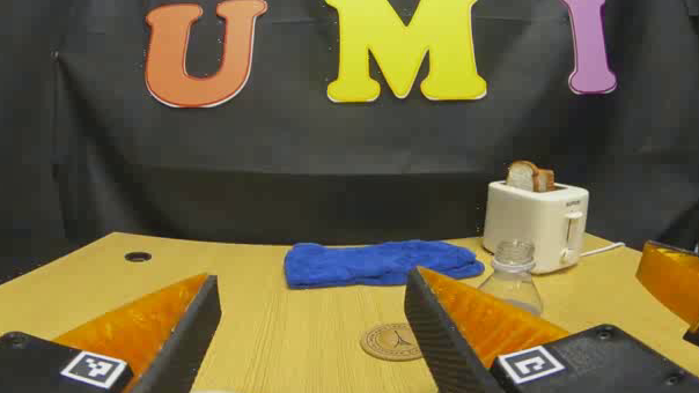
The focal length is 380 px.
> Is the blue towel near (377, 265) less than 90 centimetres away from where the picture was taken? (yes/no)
Yes
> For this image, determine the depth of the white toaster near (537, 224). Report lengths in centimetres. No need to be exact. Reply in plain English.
53 centimetres, roughly.
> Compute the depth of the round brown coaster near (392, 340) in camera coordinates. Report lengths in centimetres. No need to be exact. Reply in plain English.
About 42 centimetres from the camera.
